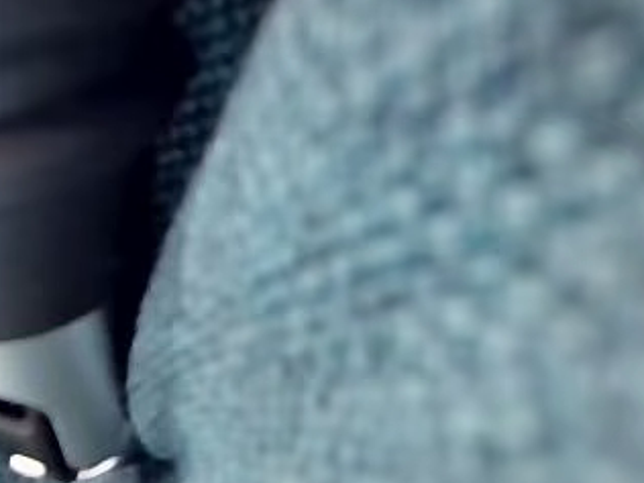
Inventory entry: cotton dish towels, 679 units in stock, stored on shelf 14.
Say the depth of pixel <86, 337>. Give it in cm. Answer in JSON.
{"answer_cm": 7.4}
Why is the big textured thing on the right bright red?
It isn't red; it is a pale blue-green colour.
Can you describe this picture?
A blurry close-up shows a pale blue-green, fabric-like surface filling the right side, with a dark shape above a light grey part on the left and a dark textured area between them.
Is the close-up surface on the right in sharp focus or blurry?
It is blurry, especially toward the right side.
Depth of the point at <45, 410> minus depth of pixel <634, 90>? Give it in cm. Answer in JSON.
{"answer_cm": 3.2}
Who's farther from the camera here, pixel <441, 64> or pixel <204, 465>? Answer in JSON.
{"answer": "pixel <204, 465>"}
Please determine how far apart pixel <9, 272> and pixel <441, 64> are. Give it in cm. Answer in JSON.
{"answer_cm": 4.9}
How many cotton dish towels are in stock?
679 units
